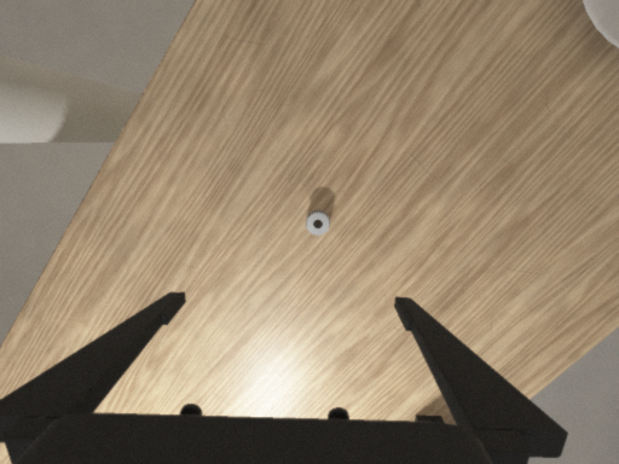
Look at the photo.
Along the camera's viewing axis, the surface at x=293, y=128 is 28 centimeters out.
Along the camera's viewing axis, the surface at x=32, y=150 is 99 centimeters out.
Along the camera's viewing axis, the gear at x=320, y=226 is 30 centimeters out.
